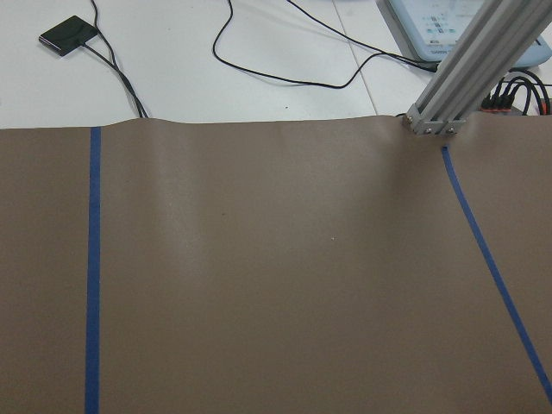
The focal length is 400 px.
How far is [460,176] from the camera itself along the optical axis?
0.483 m

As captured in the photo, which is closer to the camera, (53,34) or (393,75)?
(53,34)

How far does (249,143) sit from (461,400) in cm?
32.7

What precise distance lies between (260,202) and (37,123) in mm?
341

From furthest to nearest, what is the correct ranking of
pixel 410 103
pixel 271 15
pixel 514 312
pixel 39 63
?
pixel 271 15
pixel 410 103
pixel 39 63
pixel 514 312

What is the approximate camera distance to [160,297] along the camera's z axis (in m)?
0.353

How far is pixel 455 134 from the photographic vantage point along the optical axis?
1.680ft

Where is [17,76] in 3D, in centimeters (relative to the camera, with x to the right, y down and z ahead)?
(-36.5, -18.7, 56.3)

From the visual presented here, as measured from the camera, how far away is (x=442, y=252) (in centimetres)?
42.8

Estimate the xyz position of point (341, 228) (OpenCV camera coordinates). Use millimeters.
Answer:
(69, 20, 420)

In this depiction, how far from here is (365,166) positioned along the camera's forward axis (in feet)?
1.525

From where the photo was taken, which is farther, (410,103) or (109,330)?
(410,103)

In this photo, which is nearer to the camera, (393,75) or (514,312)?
(514,312)

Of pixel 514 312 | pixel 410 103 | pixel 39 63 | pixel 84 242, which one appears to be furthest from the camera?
pixel 410 103

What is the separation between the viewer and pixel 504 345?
0.390 m

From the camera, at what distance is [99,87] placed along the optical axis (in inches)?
22.85

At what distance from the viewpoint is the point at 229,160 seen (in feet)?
1.426

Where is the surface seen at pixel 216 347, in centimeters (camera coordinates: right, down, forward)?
(-5.1, 11.8, 34.2)

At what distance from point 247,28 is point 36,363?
601mm

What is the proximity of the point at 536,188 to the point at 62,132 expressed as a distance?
0.554 m

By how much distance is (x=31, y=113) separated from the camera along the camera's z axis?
53.8cm

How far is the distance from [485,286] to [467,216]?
0.273 feet

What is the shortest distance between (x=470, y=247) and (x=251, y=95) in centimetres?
38.5
